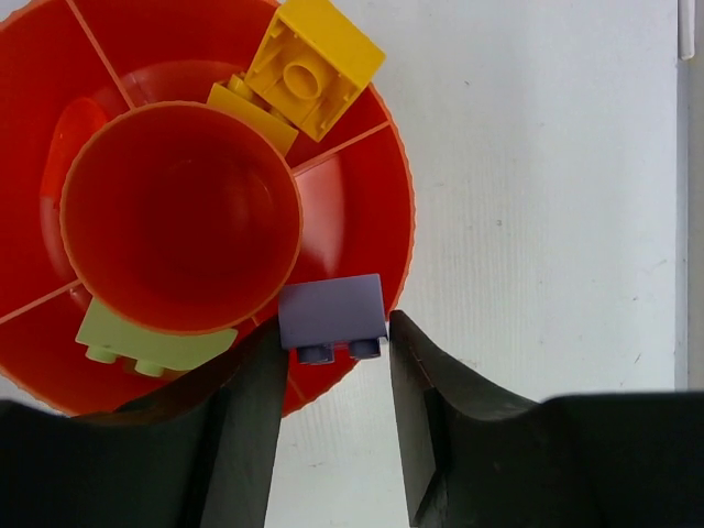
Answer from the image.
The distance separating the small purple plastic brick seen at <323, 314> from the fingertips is 0.8 in.
